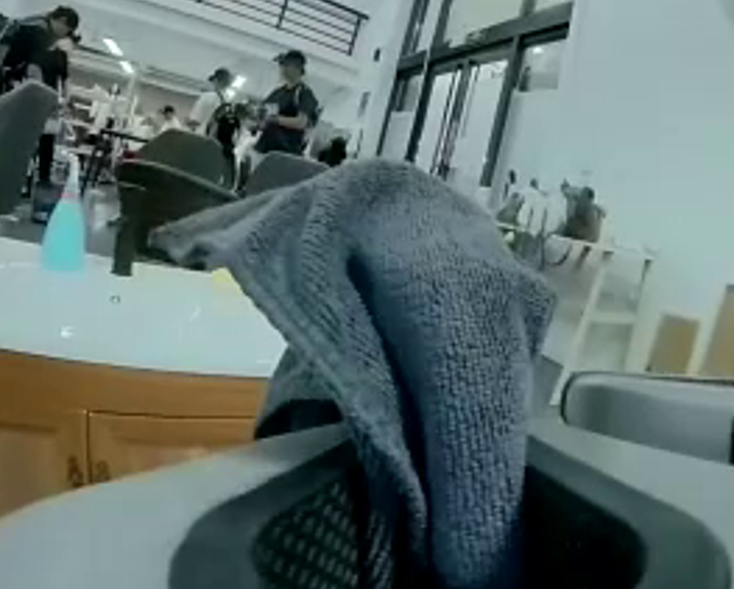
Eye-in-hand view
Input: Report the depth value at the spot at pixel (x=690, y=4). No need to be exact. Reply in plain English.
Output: It's about 1.6 m away.
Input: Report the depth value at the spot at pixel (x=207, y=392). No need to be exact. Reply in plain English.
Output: It's about 0.6 m away.
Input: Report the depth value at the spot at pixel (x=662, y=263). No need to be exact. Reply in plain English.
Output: It's about 2.0 m away.
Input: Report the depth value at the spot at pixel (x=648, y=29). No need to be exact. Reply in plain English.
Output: It's about 1.9 m away.
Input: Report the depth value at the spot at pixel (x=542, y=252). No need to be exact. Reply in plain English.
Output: It's about 2.1 m away.
